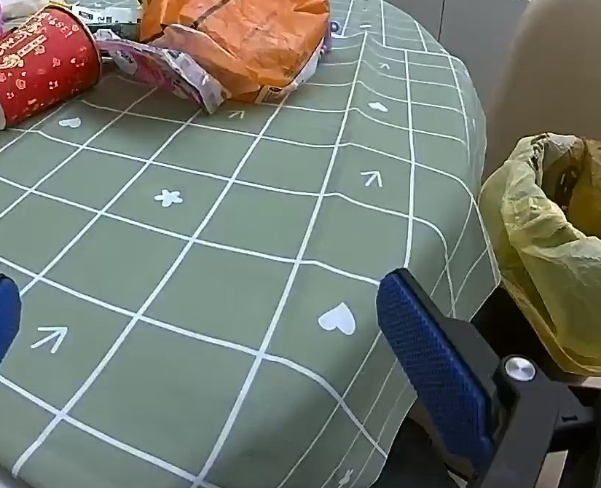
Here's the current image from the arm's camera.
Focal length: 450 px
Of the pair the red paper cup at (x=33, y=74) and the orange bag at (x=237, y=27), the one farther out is the orange bag.
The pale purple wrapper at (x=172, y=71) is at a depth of 10 inches.
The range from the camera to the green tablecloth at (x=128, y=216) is 8 inches.
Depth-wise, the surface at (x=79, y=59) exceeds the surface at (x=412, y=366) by 6 inches.
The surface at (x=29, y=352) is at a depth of 5 inches.
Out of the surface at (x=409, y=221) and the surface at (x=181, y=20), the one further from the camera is the surface at (x=181, y=20).
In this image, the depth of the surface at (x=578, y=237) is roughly 12 inches.
